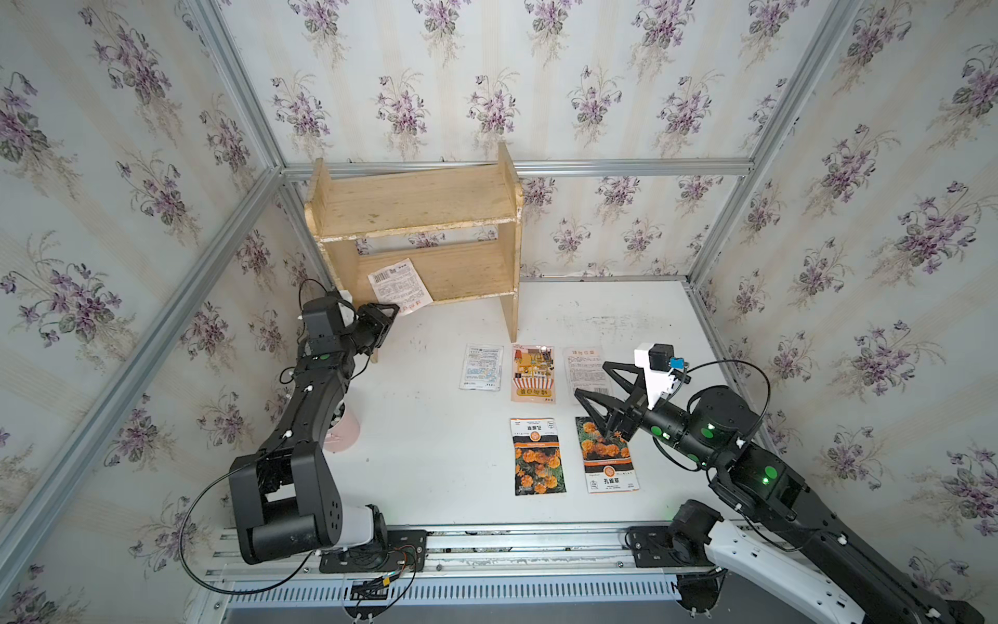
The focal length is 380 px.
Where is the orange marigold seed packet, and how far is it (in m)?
(538, 468), 0.846 m
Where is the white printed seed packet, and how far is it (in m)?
(483, 364), 1.022 m
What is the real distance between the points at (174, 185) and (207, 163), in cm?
10.8
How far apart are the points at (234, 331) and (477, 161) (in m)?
0.69
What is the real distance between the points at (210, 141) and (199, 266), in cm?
25.9
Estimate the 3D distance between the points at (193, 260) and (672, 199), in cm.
114.3
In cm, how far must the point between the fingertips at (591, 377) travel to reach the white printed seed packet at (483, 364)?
44.0
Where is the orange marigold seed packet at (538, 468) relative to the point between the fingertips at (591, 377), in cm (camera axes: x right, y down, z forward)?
-6.6, 23.7, 21.6
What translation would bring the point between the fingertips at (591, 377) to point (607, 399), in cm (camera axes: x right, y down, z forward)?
0.6, 1.8, -7.7
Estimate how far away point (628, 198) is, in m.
1.07
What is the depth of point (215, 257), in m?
0.72
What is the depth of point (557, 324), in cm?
112.6
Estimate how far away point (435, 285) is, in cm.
92.4
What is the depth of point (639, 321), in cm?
113.3
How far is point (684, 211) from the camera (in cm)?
109.8
